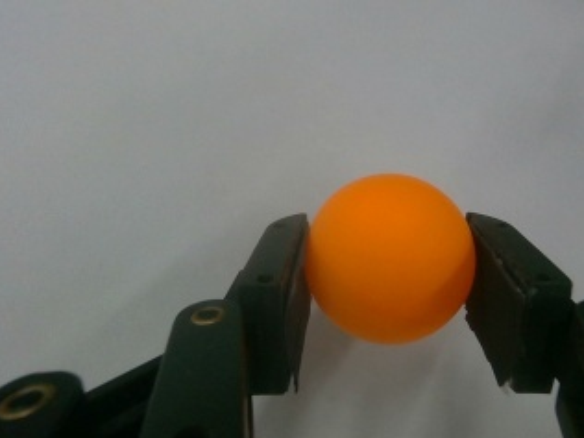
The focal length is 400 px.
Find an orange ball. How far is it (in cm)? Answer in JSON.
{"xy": [389, 268], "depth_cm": 6.9}
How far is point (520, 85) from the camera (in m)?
0.211
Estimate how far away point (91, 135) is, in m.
0.146
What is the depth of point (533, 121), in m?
0.199
